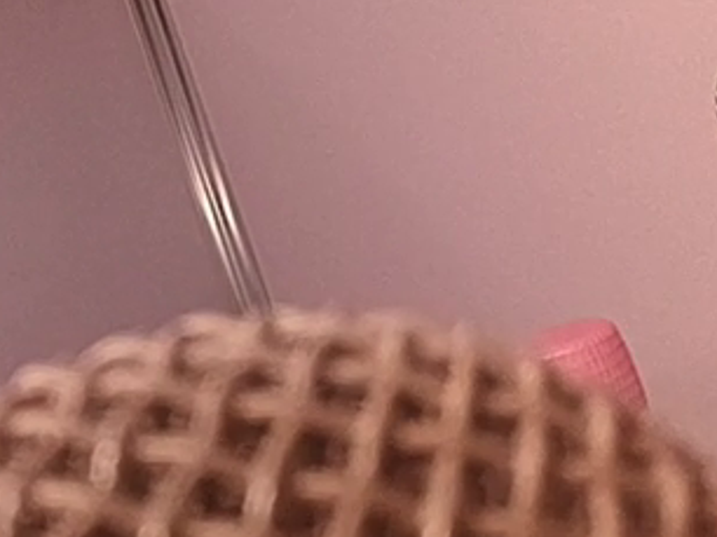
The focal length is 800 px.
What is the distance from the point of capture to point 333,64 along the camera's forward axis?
73.9 centimetres

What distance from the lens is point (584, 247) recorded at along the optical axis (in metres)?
0.629

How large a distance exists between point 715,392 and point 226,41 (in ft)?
1.915

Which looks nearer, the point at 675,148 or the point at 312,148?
the point at 675,148

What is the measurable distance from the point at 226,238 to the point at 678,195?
0.469 metres

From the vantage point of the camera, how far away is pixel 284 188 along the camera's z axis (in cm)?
80.4

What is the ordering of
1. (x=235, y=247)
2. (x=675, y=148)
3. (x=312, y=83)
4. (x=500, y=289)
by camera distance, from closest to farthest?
1. (x=675, y=148)
2. (x=500, y=289)
3. (x=312, y=83)
4. (x=235, y=247)

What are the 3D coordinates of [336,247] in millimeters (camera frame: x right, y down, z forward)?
(-22, -20, 780)

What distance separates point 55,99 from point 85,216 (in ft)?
0.406

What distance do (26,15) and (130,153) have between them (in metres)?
0.180

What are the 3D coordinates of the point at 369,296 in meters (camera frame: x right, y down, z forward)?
(0.010, 0.027, 0.767)

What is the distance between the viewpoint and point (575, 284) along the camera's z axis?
63.8cm

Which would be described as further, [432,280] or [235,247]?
[235,247]

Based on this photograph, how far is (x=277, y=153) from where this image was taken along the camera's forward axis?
2.625 ft

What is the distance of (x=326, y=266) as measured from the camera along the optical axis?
0.793 meters

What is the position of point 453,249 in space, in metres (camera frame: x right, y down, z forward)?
(0.084, -0.017, 0.704)

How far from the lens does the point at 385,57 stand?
70.5 centimetres

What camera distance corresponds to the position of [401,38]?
2.263 ft

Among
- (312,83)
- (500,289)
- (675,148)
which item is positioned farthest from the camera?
(312,83)

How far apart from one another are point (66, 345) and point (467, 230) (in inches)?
14.49

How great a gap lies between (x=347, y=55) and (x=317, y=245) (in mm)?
191

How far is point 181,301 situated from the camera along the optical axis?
78.7 centimetres
